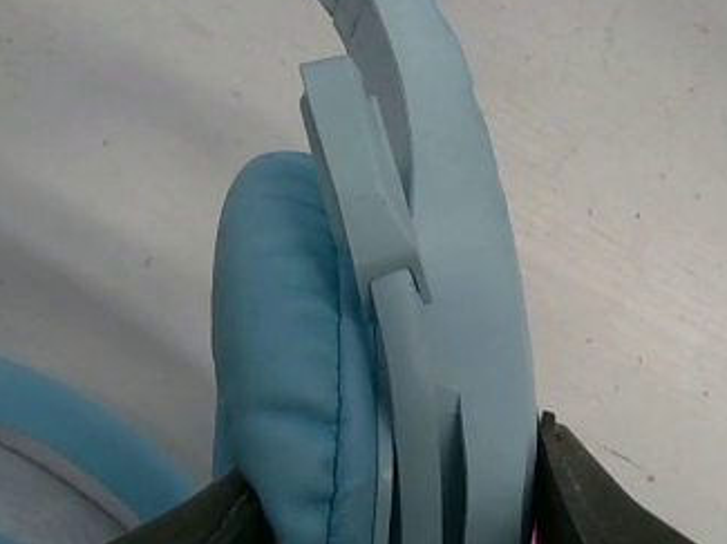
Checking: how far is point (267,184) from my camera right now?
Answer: 0.128 m
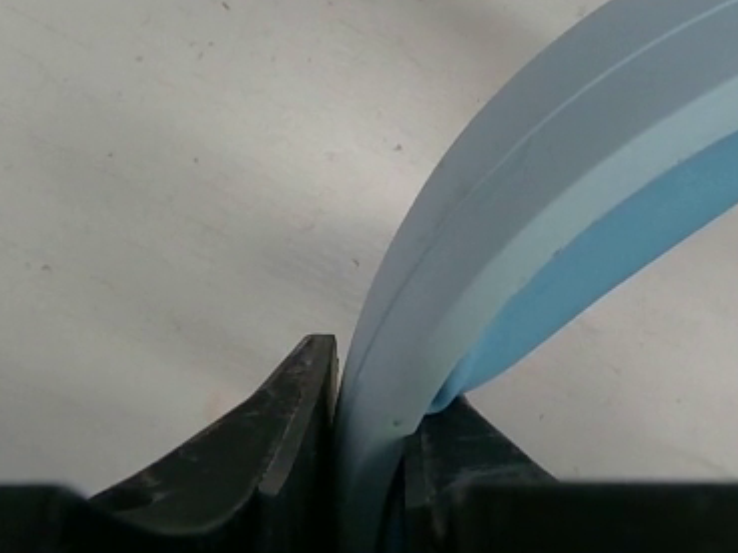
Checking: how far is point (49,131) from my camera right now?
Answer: 0.316 m
